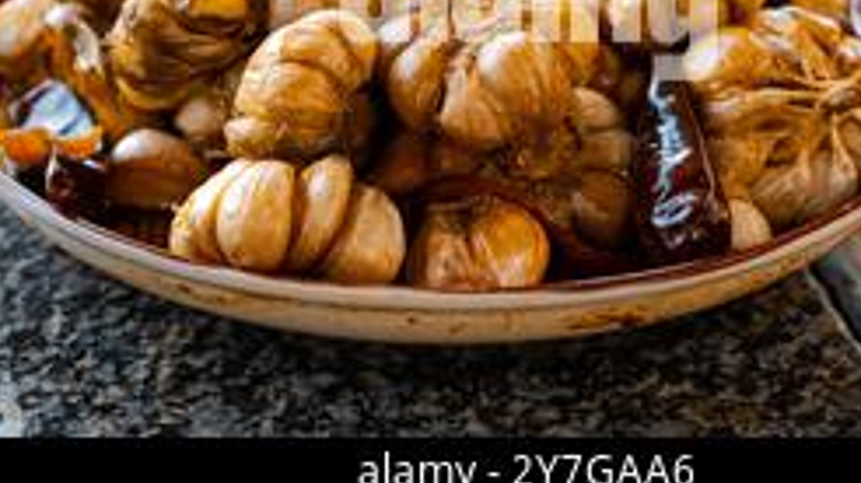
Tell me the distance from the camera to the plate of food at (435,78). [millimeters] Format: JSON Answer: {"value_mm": 668}
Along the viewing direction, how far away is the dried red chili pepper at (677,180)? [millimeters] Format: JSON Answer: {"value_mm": 669}
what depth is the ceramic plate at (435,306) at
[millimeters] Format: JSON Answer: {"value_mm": 646}
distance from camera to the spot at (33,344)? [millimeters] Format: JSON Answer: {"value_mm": 692}
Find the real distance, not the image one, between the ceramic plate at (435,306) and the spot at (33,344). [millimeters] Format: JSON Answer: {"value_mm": 108}
